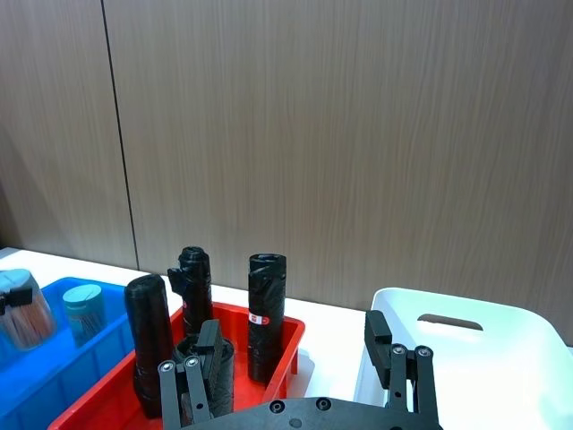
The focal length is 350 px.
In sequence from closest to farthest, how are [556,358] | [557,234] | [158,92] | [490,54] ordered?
1. [556,358]
2. [490,54]
3. [557,234]
4. [158,92]

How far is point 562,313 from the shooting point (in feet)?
1.731

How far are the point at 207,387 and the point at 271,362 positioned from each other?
333mm

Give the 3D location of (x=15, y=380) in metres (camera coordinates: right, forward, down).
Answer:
(-0.349, 0.454, 0.214)

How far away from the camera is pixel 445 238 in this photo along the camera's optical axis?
21.53 inches

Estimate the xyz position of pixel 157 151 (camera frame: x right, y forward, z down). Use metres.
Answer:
(-0.238, 0.656, -0.119)

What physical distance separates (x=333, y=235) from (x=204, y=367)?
1.571ft

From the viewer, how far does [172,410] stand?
0.117 meters

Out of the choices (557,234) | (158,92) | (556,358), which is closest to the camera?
(556,358)

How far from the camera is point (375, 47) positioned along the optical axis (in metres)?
0.496

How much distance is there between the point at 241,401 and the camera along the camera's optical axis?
42.7 cm

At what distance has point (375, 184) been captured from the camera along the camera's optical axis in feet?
1.818

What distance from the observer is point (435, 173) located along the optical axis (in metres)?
0.523

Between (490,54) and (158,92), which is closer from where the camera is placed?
(490,54)

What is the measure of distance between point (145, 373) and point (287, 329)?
0.178m

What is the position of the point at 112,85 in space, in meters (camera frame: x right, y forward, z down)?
(-0.315, 0.639, -0.237)

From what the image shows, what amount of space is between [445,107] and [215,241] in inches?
17.71

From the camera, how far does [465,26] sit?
457 millimetres

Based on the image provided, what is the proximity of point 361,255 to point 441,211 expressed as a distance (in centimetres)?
14.6

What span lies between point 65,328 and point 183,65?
0.467 m

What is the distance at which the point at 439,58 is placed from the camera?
0.477 m

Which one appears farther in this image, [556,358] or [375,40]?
[375,40]

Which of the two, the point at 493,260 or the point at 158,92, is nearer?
the point at 493,260
